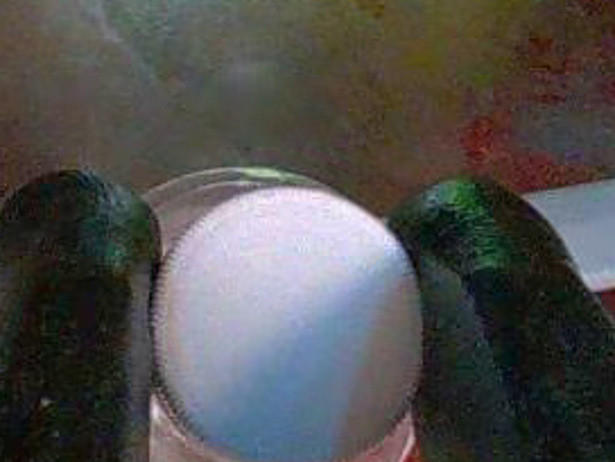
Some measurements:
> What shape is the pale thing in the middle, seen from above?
Round, like a disc
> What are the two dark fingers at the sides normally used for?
They are normally used for gripping and holding objects.
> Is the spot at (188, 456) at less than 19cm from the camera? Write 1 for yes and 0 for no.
1
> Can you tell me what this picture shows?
A blurry close-up shows a round white lid-like top with a clear rim behind it, sitting between two dark gripper fingers over a mottled brownish surface with some red at the right.
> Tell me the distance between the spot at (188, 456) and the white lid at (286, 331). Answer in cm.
1.5cm
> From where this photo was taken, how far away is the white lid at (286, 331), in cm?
8.7cm
